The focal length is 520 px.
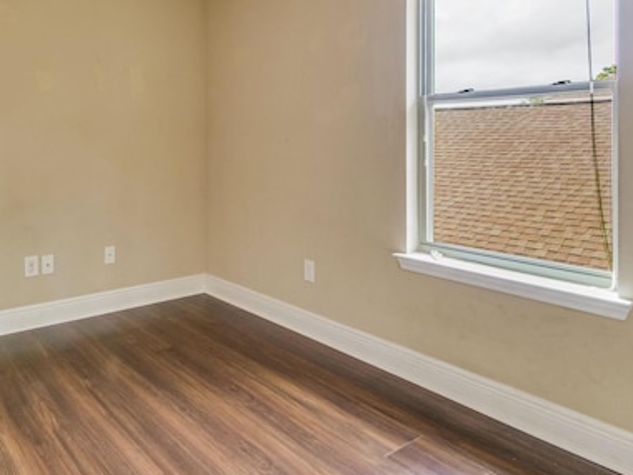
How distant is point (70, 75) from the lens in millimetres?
3167

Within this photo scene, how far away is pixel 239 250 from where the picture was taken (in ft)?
12.4

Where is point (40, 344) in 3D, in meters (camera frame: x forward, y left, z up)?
(2.97, 1.62, -0.62)

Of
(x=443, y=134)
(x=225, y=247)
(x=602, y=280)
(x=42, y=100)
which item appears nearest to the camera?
(x=602, y=280)

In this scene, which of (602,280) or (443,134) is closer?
(602,280)

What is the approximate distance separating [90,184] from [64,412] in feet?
5.39

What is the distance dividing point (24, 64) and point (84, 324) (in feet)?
5.53

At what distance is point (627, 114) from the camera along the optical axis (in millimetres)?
1924

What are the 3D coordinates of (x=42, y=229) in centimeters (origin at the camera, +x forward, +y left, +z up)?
(319, 176, 5)

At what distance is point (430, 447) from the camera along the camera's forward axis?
7.01 ft

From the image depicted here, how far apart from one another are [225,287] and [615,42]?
285 cm

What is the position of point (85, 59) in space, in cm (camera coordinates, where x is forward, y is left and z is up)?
(322, 152, 117)

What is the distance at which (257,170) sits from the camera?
3532 mm

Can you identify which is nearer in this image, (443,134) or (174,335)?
(443,134)

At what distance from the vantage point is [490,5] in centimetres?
231

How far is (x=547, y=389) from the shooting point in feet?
7.27

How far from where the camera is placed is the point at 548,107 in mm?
2175

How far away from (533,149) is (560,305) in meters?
0.64

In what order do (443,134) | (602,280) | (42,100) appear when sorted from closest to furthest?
(602,280) → (443,134) → (42,100)

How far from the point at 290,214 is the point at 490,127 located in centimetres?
137

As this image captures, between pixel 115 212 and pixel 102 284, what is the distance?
50 cm

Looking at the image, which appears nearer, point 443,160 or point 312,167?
point 443,160

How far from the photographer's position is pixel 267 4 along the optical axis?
3.28 m
